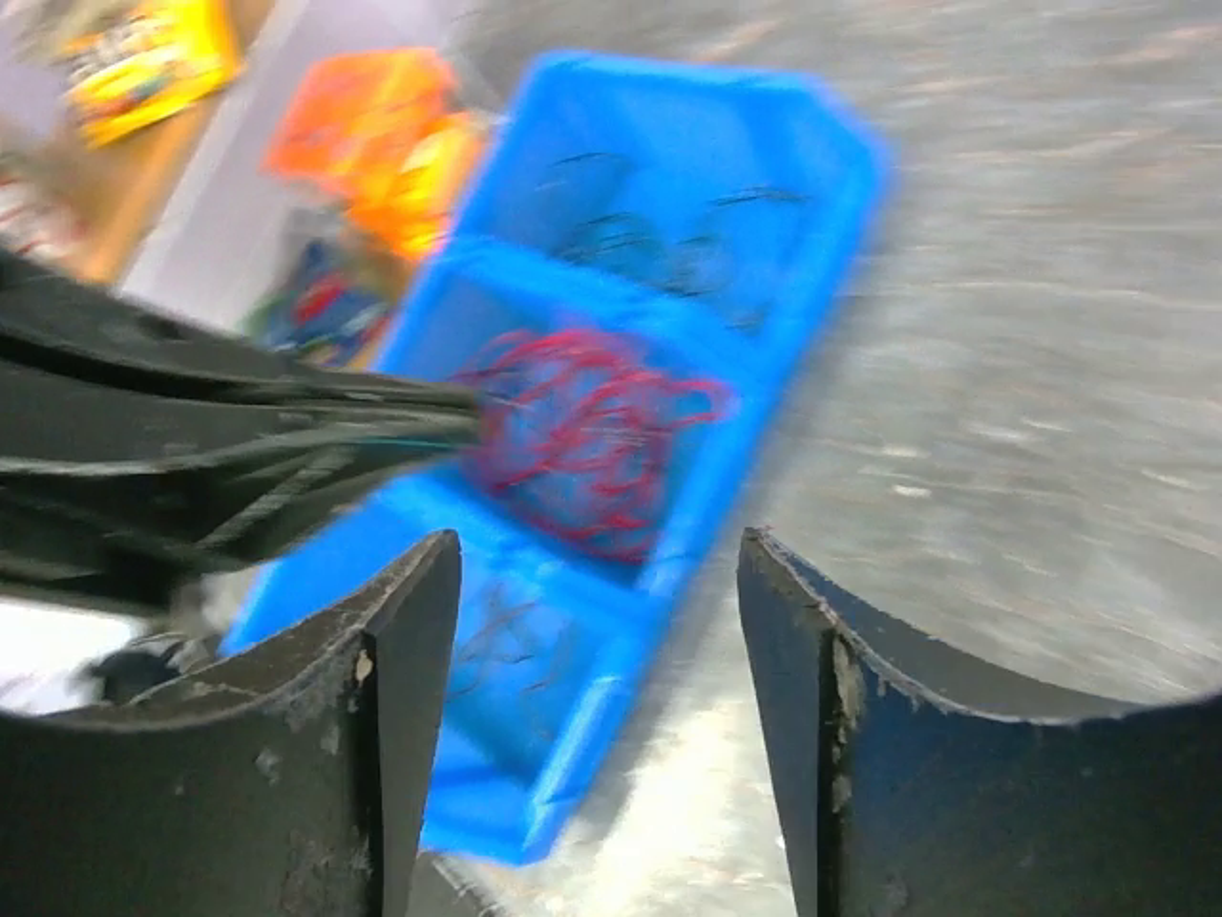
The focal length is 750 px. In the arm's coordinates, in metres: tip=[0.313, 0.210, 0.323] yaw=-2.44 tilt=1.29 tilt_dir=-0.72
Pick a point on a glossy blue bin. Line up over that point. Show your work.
Glossy blue bin: at (736, 180)
Going straight down, the gripper lands at: (860, 672)
Error right in the image: about -0.036 m
Error up in the image: about 0.325 m
Image right, in the arm's axes = (cos(yaw), sin(yaw)) = (cos(-2.44), sin(-2.44)) = (-0.764, -0.645)
Image up, in the arm's axes = (-sin(yaw), cos(yaw)) = (0.645, -0.764)
Move = error right * image right + error up * image up = -0.036 * (-0.764, -0.645) + 0.325 * (0.645, -0.764) = (0.237, -0.225) m
New position = tip + move = (0.313, 0.210) + (0.237, -0.225) = (0.550, -0.015) m
Distance to move = sqrt(0.237^2 + (-0.225)^2) = 0.327 m
Lined up already (within 0.02 m)? 0.327 >= 0.02, so no
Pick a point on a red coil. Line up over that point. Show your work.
Red coil: at (583, 421)
Going straight down, the gripper lands at: (860, 672)
Error right in the image: about -0.169 m
Error up in the image: about 0.182 m
Image right, in the arm's axes = (cos(yaw), sin(yaw)) = (cos(-2.44), sin(-2.44)) = (-0.764, -0.645)
Image up, in the arm's axes = (-sin(yaw), cos(yaw)) = (0.645, -0.764)
Move = error right * image right + error up * image up = -0.169 * (-0.764, -0.645) + 0.182 * (0.645, -0.764) = (0.247, -0.030) m
New position = tip + move = (0.313, 0.210) + (0.247, -0.030) = (0.560, 0.180) m
Distance to move = sqrt(0.247^2 + (-0.030)^2) = 0.249 m
Lined up already (within 0.02 m)? 0.249 >= 0.02, so no
